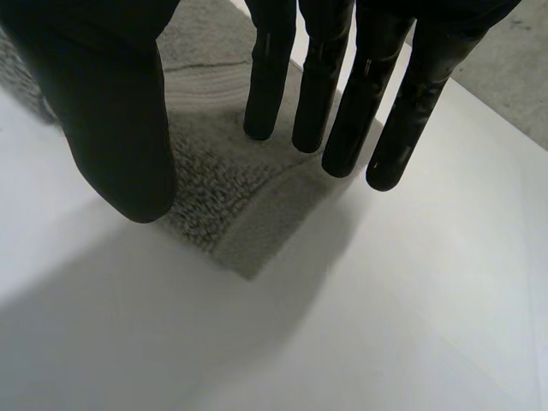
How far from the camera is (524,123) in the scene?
55.6 centimetres

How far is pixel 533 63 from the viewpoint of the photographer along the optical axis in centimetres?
51.6

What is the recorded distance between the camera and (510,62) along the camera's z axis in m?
0.529

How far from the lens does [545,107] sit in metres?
0.533

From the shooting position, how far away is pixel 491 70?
54.6 cm

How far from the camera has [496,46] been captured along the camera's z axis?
0.528 metres

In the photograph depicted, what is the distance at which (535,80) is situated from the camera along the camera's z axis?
1.717 ft
